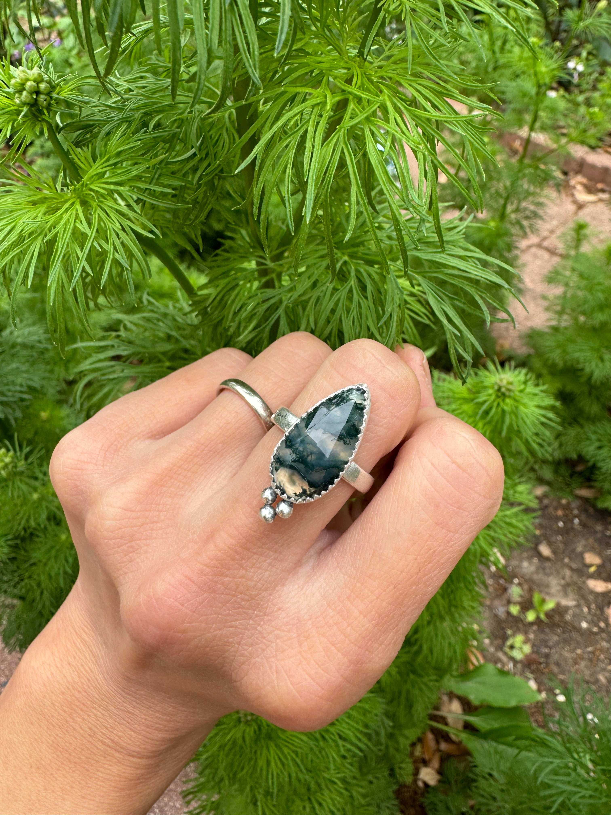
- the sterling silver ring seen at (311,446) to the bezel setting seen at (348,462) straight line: 0.007 meters
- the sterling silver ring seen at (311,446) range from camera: 0.157 meters
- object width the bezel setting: 0.012 meters
